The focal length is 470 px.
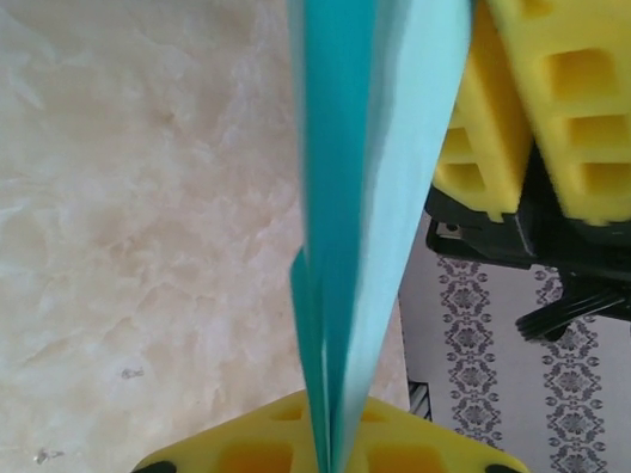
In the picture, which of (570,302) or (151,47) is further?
(151,47)

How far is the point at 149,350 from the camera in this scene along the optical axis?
270 mm

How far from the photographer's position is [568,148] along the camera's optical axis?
8.4 centimetres

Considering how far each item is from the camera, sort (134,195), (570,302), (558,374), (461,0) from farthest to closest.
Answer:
(558,374) > (134,195) > (570,302) > (461,0)

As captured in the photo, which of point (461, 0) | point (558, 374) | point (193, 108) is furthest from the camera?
point (558, 374)

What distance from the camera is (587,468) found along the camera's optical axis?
61.4 centimetres

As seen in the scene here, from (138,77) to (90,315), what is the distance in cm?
14.0

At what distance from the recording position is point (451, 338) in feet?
2.267

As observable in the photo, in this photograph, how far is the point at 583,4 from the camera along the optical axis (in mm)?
64

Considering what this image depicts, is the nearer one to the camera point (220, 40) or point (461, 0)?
point (461, 0)

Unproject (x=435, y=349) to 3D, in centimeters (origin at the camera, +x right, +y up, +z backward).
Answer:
(18.2, -17.1, -70.4)

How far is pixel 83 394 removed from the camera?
23.2 cm

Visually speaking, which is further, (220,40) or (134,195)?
(220,40)

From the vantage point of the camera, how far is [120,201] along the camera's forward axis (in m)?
0.260

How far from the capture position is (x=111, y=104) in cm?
26.1

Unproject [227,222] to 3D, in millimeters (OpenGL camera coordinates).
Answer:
(-63, 10, -339)

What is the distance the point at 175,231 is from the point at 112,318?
0.221ft

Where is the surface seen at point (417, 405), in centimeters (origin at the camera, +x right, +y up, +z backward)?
(15.1, -25.0, -68.7)

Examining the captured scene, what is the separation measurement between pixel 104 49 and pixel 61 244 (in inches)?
4.34

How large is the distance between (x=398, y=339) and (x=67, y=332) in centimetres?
47.0

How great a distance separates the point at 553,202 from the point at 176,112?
0.246 m

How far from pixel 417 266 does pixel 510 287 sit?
13.4 cm

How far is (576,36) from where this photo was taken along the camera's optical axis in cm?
6.8
